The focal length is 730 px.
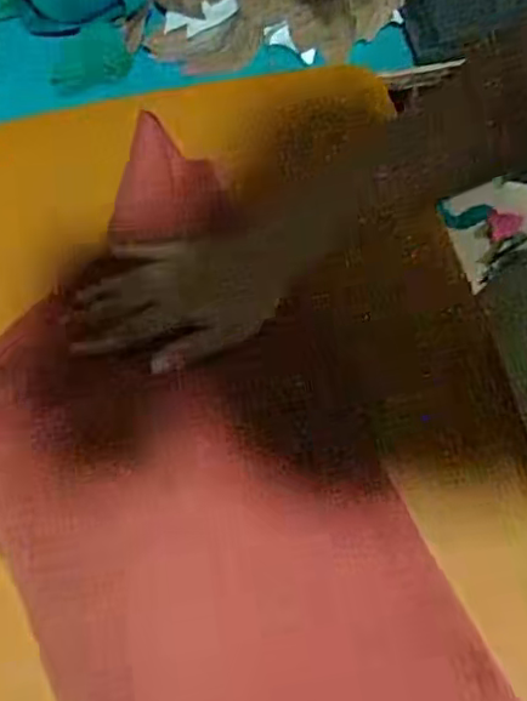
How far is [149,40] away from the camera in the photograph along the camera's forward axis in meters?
0.741

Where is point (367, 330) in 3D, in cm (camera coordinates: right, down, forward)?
(7.7, -1.9, 55.2)

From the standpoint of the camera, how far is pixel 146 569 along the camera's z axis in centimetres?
49.6

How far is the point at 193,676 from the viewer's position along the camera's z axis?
47.5 cm

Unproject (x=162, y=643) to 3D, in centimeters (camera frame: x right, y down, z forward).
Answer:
(-6.3, 17.5, 48.2)

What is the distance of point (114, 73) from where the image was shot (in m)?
0.734

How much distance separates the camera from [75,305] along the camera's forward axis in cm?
51.0

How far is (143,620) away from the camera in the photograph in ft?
1.589

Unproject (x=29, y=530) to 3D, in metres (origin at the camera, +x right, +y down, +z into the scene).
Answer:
(-0.149, 0.110, 0.484)

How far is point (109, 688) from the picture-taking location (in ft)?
1.528

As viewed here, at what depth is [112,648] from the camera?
476mm

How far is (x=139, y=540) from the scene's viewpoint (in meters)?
0.500
